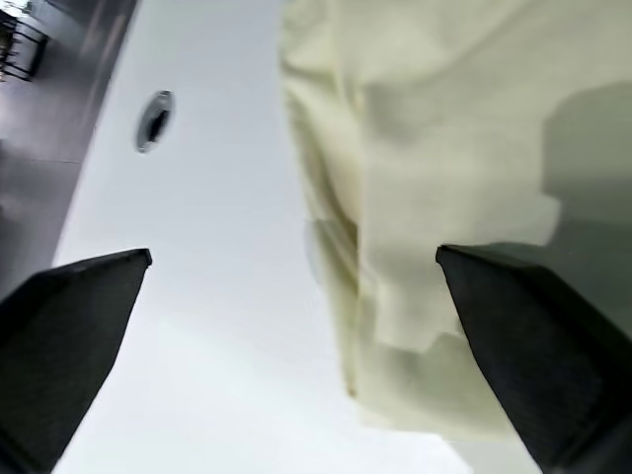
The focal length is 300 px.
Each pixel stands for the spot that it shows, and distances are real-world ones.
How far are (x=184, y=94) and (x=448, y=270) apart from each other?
288 mm

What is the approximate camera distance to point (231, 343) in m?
0.176

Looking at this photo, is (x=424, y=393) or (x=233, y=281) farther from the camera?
(x=233, y=281)

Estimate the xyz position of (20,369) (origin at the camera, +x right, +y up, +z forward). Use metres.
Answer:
(-0.052, -0.021, 0.051)

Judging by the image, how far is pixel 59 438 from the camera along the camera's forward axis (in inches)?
2.38

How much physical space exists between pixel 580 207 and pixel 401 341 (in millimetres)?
70

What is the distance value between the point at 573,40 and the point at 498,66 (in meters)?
0.023

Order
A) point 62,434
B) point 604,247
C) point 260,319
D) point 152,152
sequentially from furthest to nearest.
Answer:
point 152,152, point 260,319, point 604,247, point 62,434

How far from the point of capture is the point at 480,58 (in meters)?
0.116

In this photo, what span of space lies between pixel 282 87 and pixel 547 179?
155mm

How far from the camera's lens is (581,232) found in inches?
3.50

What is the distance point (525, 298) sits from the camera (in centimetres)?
6.1

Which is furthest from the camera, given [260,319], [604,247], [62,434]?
[260,319]

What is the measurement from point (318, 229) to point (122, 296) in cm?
8.8

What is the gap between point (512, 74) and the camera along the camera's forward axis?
4.27 inches

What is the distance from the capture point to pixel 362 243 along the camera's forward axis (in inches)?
5.00

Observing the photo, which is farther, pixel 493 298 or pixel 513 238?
pixel 513 238

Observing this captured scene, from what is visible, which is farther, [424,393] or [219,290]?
[219,290]

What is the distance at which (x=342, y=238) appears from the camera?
13.9 cm

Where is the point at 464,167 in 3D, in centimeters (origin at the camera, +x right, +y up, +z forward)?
(5.4, 3.0, 10.9)

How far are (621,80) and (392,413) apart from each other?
0.430ft

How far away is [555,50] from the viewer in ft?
0.336

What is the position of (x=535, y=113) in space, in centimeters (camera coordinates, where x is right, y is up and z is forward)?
(7.5, 4.7, 10.2)
